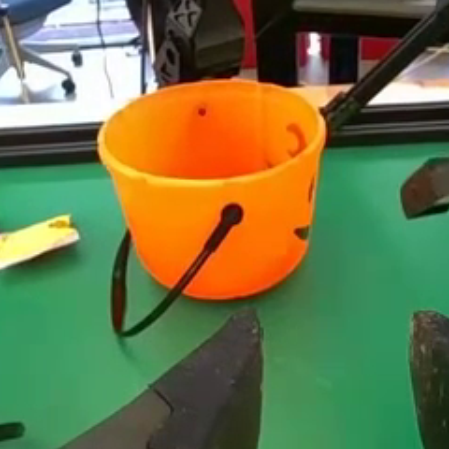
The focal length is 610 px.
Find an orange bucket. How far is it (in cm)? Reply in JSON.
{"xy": [212, 144], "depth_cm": 57.2}
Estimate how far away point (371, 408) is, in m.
0.42
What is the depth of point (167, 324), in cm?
49.5
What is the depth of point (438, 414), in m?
0.09
